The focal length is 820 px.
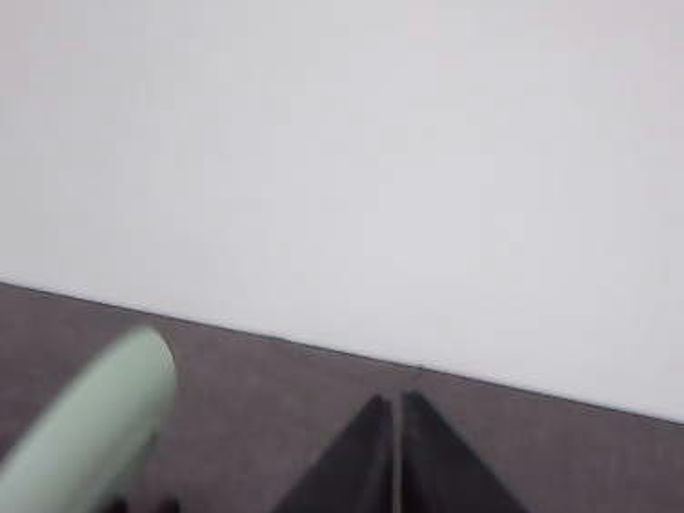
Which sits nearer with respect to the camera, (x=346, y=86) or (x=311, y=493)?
(x=311, y=493)

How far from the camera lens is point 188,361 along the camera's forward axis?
2.532ft

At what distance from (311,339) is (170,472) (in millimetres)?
238

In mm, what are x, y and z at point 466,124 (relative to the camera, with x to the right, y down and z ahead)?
(109, -116, 710)

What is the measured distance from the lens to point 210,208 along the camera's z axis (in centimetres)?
79.5

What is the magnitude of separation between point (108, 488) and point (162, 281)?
449 mm

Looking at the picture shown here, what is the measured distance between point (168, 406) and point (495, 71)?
1.330 ft

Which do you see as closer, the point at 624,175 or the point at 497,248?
the point at 624,175

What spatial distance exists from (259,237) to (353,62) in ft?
0.64

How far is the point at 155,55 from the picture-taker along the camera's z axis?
0.75 m

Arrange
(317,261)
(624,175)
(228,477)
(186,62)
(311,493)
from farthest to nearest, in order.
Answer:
(317,261)
(186,62)
(624,175)
(228,477)
(311,493)

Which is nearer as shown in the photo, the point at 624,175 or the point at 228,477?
the point at 228,477

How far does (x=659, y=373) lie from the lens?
2.494 feet

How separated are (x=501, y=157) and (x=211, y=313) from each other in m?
0.33

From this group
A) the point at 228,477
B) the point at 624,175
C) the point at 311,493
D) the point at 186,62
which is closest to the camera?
the point at 311,493

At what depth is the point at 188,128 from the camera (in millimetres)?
767

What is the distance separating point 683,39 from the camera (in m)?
0.65

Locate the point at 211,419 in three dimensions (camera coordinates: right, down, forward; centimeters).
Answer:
(-10.6, 13.3, 68.7)

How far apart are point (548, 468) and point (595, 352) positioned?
0.466 feet

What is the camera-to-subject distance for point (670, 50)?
65.1 centimetres

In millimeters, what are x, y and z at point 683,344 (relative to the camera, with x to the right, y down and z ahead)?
(314, 81, 745)

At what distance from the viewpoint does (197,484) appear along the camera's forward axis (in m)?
0.61

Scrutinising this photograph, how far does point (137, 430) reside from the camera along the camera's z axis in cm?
39.4
